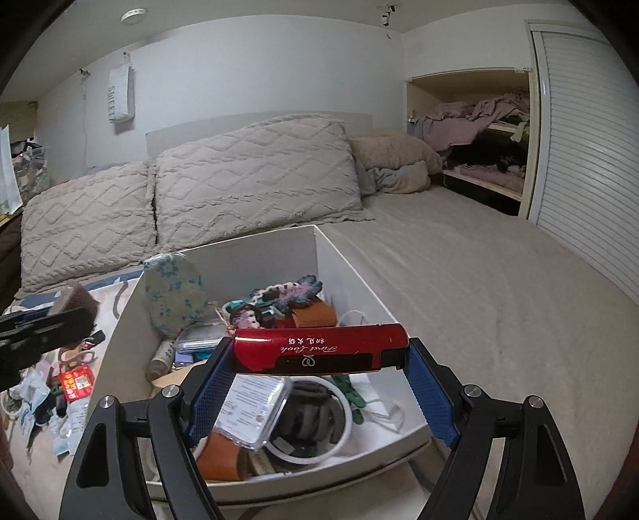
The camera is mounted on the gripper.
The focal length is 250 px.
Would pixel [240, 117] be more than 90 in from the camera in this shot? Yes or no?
No
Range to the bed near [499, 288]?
15.8 in
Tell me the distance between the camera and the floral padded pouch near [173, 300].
11.1 in
